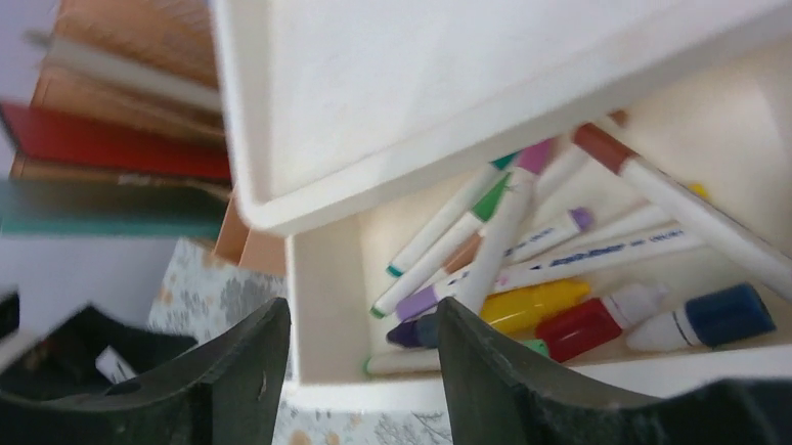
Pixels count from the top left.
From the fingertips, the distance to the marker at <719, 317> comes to fourteen centimetres.
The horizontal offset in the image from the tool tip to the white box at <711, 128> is sixteen centimetres right.
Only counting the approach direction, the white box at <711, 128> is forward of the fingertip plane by nine centimetres.
